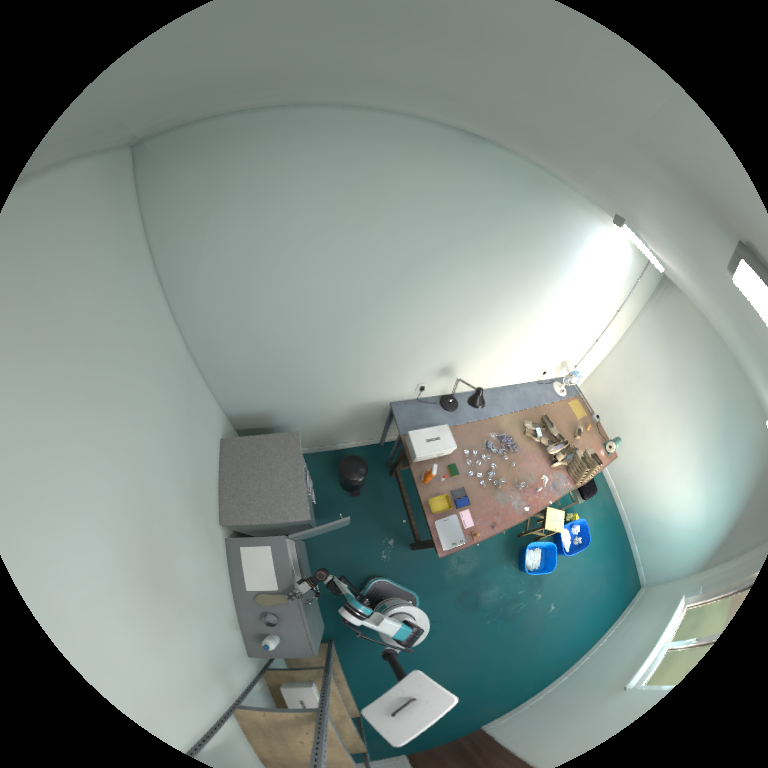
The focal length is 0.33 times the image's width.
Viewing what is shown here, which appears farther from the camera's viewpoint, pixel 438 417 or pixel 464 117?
pixel 438 417

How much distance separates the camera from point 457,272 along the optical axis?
1.197 m

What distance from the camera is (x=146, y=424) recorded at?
672 millimetres

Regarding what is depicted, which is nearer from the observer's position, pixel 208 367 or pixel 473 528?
pixel 208 367

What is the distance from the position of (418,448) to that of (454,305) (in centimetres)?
95.5

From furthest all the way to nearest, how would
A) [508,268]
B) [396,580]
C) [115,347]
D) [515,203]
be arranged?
[396,580] → [508,268] → [515,203] → [115,347]

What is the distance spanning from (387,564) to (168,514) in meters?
1.815

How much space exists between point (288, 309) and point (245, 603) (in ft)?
5.474

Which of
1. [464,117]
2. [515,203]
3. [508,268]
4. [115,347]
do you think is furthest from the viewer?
[508,268]

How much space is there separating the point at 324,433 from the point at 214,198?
1940mm

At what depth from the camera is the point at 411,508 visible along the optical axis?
7.233 feet

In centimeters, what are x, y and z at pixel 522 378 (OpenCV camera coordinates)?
(142.8, -5.7, 234.6)

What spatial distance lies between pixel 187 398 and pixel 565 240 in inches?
93.32

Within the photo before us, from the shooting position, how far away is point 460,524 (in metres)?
1.473

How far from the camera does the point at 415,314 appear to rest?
4.495 ft

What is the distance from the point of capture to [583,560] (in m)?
1.851

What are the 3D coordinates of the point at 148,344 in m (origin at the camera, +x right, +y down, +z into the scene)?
(-0.976, -0.164, 0.719)

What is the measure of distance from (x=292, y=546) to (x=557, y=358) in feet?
9.665

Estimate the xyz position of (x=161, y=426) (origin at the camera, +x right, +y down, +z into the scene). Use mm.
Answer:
(-956, 183, 782)

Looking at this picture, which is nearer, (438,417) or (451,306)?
(451,306)

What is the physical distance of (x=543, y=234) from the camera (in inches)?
41.75

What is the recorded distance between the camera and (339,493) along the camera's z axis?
220.1 cm

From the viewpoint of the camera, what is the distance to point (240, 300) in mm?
1008
